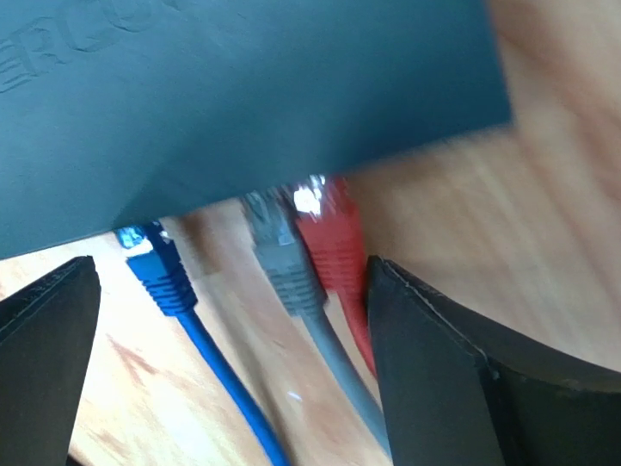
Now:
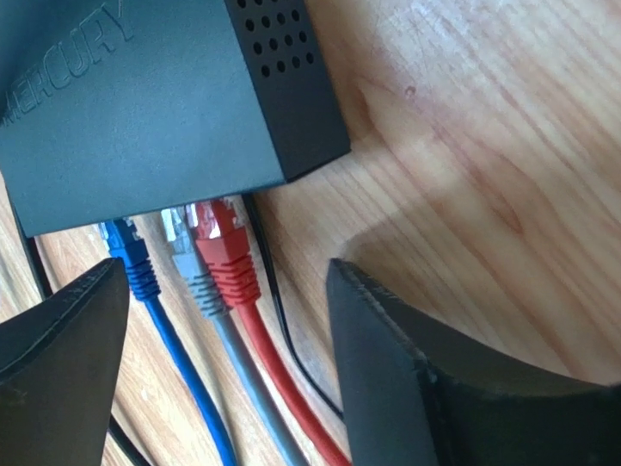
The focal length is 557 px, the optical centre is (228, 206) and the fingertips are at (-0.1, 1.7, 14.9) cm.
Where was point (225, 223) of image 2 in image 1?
[340, 200]
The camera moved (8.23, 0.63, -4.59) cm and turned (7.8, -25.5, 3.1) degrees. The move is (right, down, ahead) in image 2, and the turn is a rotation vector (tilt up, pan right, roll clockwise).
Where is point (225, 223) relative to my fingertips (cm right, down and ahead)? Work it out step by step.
Match in image 1: (340, 200)
Lens distortion: small
With the camera's turn undone = (340, 200) rotated by (-7.8, 25.5, -3.1) degrees = (650, 269)
Disparity in x = 650 - 225 = 425 px
Pixels from centre = 650 - 228 = 422 px
Depth = (focal length * move right - pixels from centre * move ahead) / disparity = (557 * 8.23 - 422 * (-4.59)) / 425 = (4584.11 - (-1936.98)) / 425 = 6521.09 / 425 = 15.3 cm
Right of the camera = (x - centre x) * depth / focal length = (225 - 228) * 15.3 / 557 = -0.1 cm
Down from the camera = (y - centre y) * depth / focal length = (223 - 206) * 15.3 / 557 = 0.5 cm
Offset = (right, down, depth) - fingertips = (-0.1, 0.5, 15.3) - (-0.1, 1.7, 14.9) = (0.0, -1.2, 0.4) cm
Between the fingers? maybe
